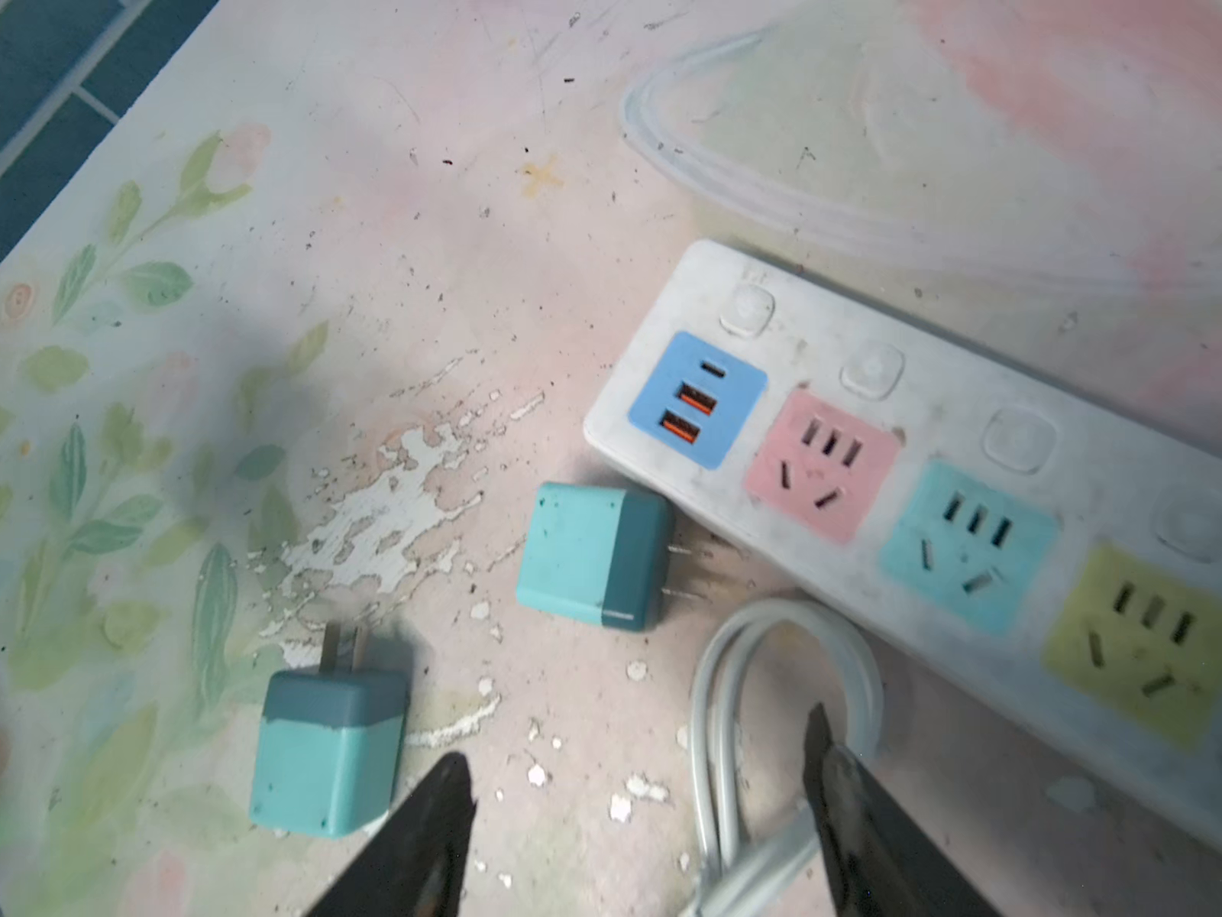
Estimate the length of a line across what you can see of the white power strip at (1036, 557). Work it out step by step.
True size ~ 8.2 cm
Edges: (957, 684), (1126, 417)
Size in pixels = sqrt((1126 - 957)**2 + (684 - 417)**2) = 316 px
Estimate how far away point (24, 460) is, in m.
0.274
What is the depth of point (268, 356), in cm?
25.3
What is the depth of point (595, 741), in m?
0.178
